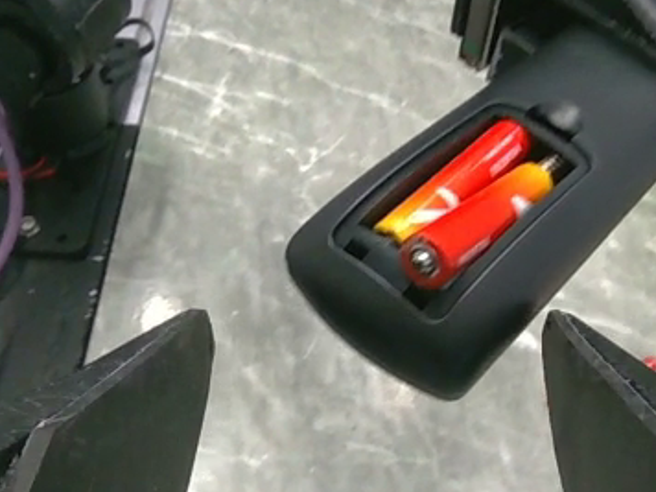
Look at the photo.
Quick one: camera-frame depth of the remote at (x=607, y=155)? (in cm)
15.6 cm
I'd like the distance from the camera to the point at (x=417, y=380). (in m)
0.135 m
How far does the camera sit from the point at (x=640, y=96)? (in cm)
17.0 cm
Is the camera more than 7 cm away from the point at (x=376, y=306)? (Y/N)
Y
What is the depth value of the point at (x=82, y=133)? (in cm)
48.6 cm
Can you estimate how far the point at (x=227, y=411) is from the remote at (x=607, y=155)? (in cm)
30.7 cm
